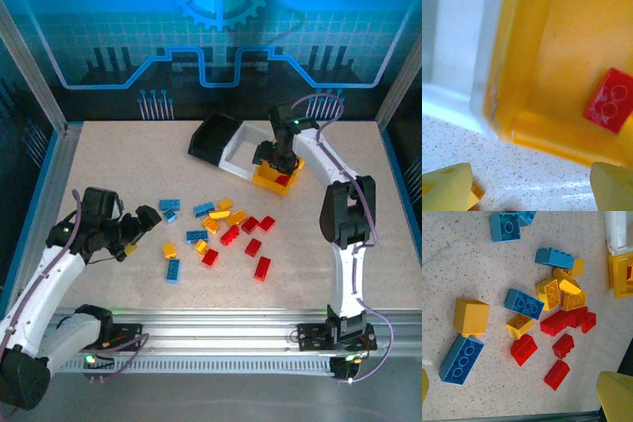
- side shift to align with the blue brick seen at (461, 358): left by 6.6 cm
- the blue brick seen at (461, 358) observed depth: 22.2 cm
